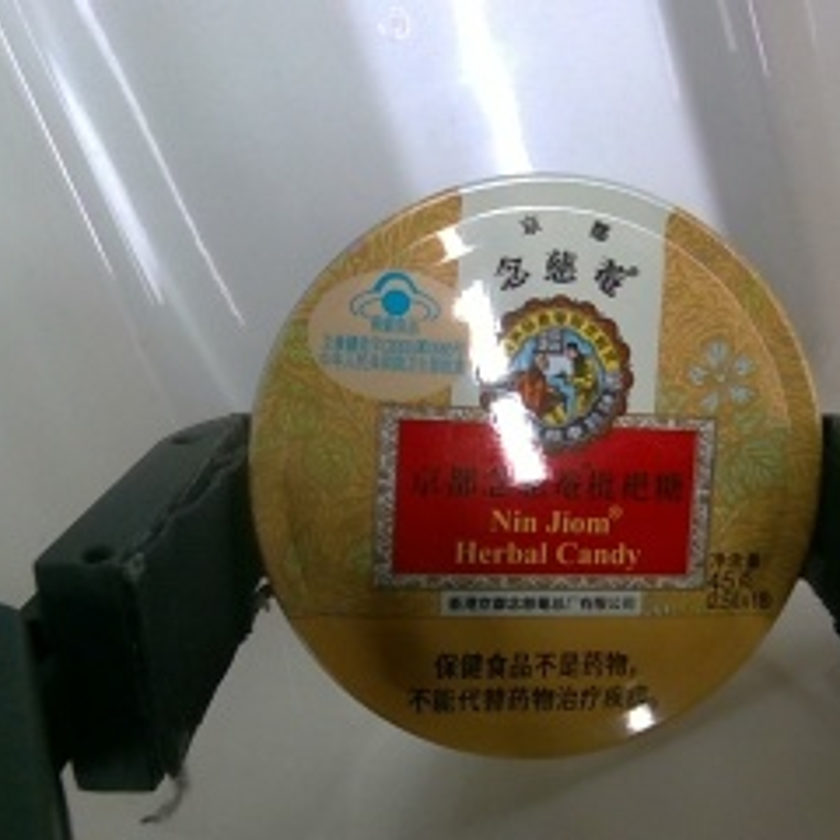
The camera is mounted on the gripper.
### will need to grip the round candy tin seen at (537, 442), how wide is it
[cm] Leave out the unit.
6

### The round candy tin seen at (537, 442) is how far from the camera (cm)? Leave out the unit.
7

